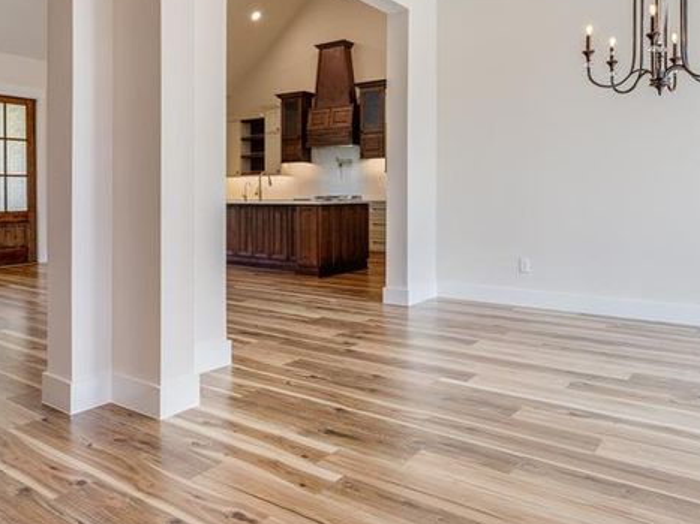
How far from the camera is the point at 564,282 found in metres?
5.18

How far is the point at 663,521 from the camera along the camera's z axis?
78.2 inches

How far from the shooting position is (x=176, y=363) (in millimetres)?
2538

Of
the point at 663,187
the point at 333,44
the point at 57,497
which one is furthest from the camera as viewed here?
the point at 333,44

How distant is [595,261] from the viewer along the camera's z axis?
199 inches

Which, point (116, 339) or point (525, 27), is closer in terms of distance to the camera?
point (116, 339)

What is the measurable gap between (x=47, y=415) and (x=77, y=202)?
933 mm

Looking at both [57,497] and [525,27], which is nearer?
[57,497]

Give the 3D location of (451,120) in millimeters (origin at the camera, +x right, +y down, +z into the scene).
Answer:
(912, -1346, 5478)

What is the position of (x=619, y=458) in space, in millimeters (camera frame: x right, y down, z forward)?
(950, 693, 2402)

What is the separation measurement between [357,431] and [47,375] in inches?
55.3

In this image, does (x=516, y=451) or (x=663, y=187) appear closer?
(x=516, y=451)

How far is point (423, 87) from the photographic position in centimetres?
529

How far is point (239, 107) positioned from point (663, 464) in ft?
29.7

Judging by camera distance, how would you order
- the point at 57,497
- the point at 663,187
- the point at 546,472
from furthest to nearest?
the point at 663,187 → the point at 546,472 → the point at 57,497

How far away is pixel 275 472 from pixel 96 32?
6.44 ft

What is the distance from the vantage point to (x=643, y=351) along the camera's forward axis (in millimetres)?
3957

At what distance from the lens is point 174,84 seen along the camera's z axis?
238 cm

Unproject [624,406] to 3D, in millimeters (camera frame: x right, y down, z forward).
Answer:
(1202, 625, 2954)

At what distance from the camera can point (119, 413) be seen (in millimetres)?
2502

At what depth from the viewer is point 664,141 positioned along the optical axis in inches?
185

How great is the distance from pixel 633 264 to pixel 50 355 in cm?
428

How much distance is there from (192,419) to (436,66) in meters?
4.19
